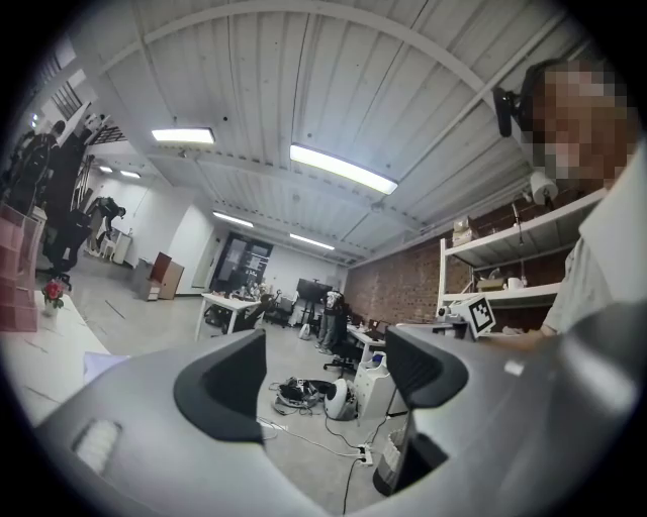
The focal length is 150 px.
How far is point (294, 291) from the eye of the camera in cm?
491.6

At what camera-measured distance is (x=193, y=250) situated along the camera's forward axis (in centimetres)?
346.5

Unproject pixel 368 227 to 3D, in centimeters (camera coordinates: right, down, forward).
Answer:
(91.2, -62.3, 326.9)

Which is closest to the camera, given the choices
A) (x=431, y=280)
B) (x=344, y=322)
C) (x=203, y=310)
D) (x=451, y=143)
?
(x=451, y=143)

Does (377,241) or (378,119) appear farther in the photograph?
(377,241)

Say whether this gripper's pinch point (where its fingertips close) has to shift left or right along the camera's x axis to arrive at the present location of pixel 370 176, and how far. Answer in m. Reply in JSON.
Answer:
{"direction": "right", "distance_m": 0.446}

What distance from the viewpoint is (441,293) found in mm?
1167

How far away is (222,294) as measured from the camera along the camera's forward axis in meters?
2.23

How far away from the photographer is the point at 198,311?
9.618ft

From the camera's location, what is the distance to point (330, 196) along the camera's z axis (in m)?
2.24

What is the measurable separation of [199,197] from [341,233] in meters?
3.80

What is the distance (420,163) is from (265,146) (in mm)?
1983

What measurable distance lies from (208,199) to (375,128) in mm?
4369

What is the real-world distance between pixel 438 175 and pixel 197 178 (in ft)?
14.96

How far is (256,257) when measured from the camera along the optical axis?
192.33 inches

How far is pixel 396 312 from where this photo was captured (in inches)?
101.36

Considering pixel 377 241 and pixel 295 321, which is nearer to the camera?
pixel 377 241

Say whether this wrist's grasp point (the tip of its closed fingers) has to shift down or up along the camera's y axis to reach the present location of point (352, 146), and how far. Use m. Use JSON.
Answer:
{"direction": "up", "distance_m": 1.325}

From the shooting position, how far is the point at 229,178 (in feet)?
8.49

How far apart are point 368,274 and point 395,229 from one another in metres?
1.60

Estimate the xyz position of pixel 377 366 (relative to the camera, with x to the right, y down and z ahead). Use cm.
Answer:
(62.4, 136.5, 160.0)

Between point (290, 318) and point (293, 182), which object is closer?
point (293, 182)

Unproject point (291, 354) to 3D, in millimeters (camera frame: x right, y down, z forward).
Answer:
(-665, 1872, 2552)

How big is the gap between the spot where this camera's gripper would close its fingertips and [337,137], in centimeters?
195.4

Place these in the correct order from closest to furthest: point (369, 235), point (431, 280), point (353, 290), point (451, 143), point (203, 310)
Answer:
point (451, 143)
point (203, 310)
point (431, 280)
point (369, 235)
point (353, 290)

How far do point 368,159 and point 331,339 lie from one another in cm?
339.9

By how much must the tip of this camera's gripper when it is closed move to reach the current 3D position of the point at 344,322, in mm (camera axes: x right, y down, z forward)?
(306, 1163, 2530)
